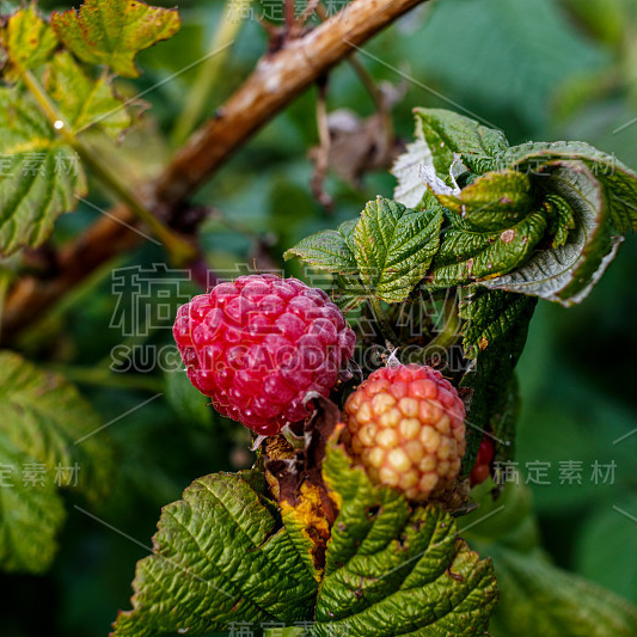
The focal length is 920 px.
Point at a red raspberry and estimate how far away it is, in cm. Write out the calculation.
Pixel: (262, 348)
Endpoints: (178, 343), (350, 353)
Apparent span = √((350 − 178)² + (353 − 343)²) = 172 px
True span ≈ 2.0 cm
Depth = focal length × true span ÷ apparent span = 920 × 2.0 ÷ 172 = 10.7 cm
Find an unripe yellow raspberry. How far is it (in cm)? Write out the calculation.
Pixel: (406, 430)
Endpoints: (378, 369), (438, 495)
Apparent span = √((438 − 378)² + (495 − 369)²) = 140 px
True span ≈ 1.4 cm
Depth = focal length × true span ÷ apparent span = 920 × 1.4 ÷ 140 = 9.2 cm
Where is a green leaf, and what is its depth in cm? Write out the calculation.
Pixel: (398, 564)
Endpoints: (324, 473), (482, 634)
Apparent span = √((482 − 324)² + (634 − 473)²) = 226 px
True span ≈ 2.4 cm
Depth = focal length × true span ÷ apparent span = 920 × 2.4 ÷ 226 = 9.8 cm
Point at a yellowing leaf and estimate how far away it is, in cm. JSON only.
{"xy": [8, 182], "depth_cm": 13.1}
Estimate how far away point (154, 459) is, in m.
0.19
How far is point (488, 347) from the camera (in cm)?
10.3
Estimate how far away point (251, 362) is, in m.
0.10
